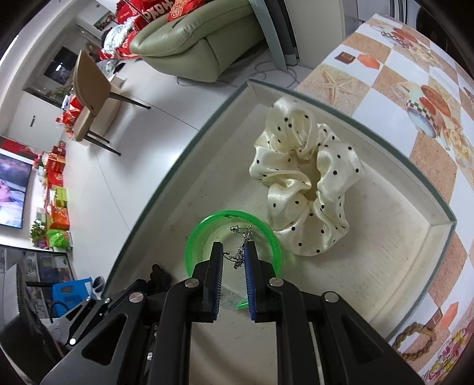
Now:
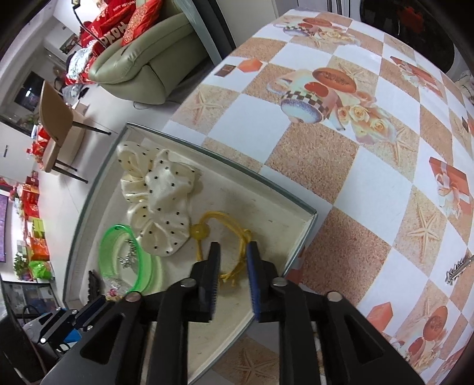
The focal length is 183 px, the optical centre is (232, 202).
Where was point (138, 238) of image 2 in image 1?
[283, 231]
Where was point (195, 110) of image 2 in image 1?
[326, 89]
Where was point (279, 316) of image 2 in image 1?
on the gripper
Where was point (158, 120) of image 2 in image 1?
[208, 98]
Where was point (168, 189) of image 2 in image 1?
[353, 175]
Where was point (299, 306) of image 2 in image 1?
on the gripper
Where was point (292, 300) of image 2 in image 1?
on the gripper
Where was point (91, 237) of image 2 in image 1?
[163, 220]
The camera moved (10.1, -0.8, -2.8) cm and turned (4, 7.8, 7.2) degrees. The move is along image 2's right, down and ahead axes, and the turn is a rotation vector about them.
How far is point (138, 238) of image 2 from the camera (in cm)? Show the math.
In image 1: (283, 231)
Lens distortion: too large to triangulate
Depth by eye ≈ 14.1 cm
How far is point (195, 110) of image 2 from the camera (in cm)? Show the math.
In image 1: (326, 89)
Lens distortion: too large to triangulate
Depth by eye ≈ 18.6 cm
